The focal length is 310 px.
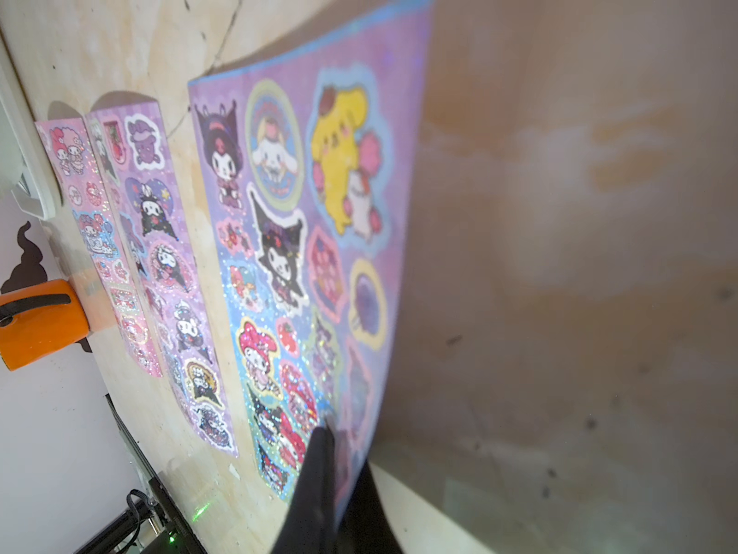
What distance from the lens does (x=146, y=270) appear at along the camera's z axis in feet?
0.493

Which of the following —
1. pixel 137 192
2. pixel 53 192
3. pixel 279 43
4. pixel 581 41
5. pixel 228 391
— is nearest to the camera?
pixel 581 41

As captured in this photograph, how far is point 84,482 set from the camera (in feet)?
1.811

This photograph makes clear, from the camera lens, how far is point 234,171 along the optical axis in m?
0.086

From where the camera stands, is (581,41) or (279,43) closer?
(581,41)

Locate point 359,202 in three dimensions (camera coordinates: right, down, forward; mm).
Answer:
(-2, -15, 65)

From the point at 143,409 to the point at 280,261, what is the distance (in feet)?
1.195

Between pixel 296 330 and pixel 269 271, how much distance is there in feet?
0.063

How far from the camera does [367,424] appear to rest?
88mm

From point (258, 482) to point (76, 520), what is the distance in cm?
73.5

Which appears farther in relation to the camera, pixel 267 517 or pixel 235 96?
pixel 267 517

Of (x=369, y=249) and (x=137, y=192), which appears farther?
(x=137, y=192)

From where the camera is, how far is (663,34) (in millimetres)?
37

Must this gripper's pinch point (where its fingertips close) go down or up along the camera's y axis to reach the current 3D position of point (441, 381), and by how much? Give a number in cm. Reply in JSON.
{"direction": "up", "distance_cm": 2.7}

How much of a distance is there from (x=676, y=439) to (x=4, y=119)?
39.2cm

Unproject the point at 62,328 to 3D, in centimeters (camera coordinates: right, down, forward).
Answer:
(-39.0, 6.1, 35.0)

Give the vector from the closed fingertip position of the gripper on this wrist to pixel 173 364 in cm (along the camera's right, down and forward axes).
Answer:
(-10.4, 0.0, 7.5)

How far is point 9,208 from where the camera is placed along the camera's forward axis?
1.243 ft

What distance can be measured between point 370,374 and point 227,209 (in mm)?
65

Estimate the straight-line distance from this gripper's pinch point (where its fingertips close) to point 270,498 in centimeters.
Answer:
9.8

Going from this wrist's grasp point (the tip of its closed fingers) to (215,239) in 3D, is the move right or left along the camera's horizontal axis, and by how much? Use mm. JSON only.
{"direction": "left", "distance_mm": 44}

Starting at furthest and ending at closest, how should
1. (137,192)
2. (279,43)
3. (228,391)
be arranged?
(228,391) > (137,192) > (279,43)

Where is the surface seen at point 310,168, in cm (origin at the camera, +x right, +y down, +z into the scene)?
(-1.4, -2.3, 6.9)

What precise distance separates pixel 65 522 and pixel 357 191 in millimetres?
878

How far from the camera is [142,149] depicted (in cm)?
11.2

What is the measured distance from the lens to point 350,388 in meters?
0.088

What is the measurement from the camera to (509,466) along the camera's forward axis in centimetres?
6.8
